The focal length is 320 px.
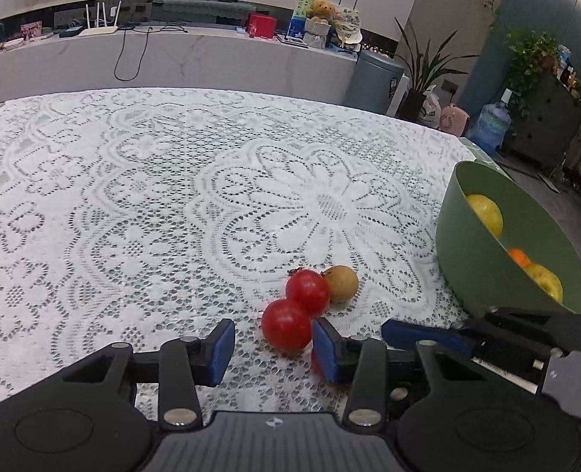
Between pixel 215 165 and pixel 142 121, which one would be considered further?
pixel 142 121

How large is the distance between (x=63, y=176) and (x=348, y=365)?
0.956ft

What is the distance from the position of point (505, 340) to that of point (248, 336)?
14.7 cm

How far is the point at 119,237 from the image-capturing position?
0.210 m

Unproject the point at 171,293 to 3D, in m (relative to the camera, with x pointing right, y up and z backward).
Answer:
(-0.077, -0.037, -0.192)

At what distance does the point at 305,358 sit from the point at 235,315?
0.052 m

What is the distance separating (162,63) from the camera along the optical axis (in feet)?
4.293

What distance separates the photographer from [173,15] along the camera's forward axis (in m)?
1.360

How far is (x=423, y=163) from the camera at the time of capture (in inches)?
17.79

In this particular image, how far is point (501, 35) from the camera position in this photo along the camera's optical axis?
1.693 m

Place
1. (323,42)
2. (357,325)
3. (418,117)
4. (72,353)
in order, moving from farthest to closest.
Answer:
1. (418,117)
2. (323,42)
3. (357,325)
4. (72,353)

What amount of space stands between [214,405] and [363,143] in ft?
1.289

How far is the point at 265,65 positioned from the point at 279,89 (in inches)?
6.63

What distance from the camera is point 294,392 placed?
16.7cm

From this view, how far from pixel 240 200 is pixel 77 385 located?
0.225 m

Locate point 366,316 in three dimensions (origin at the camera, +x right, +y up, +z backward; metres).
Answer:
(0.056, -0.058, -0.219)

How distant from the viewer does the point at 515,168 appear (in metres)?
2.226

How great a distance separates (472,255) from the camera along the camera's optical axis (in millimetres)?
214

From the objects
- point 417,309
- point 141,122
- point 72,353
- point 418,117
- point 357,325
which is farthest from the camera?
point 418,117

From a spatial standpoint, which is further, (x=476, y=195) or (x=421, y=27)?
(x=421, y=27)

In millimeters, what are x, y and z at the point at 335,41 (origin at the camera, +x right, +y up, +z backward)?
(282, 1168, -1617)

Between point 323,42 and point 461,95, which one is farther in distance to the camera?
point 461,95

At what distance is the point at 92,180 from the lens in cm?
24.5
